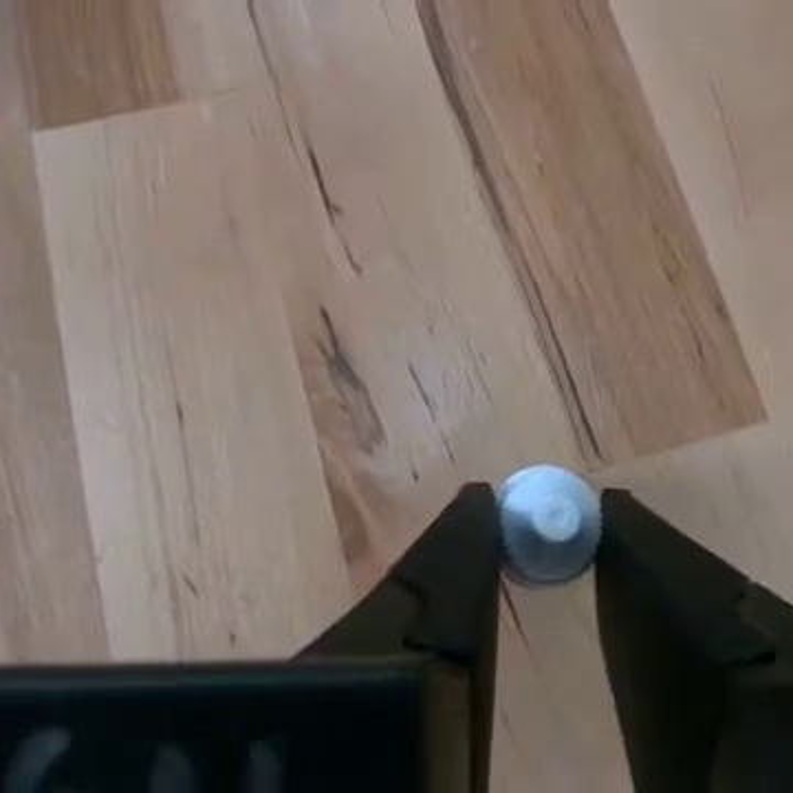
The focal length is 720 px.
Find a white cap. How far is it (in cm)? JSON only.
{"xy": [549, 503], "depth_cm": 9.6}
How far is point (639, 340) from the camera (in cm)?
14.7
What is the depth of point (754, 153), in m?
0.159
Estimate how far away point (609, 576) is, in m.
0.090
